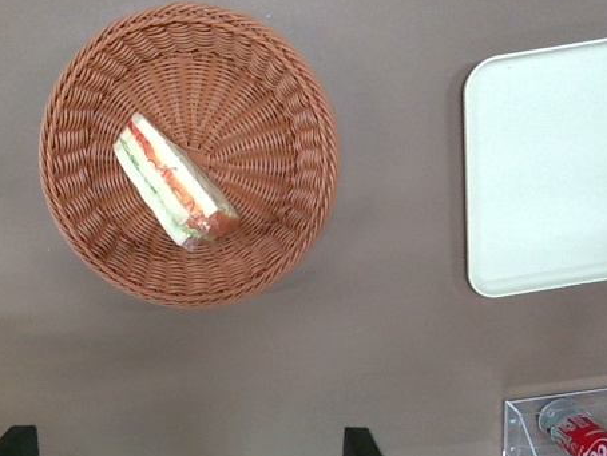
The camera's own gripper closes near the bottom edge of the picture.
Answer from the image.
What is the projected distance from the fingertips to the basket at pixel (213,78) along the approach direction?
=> 15.5 in
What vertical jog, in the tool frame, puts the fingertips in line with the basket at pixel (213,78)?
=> up: 7.2 in
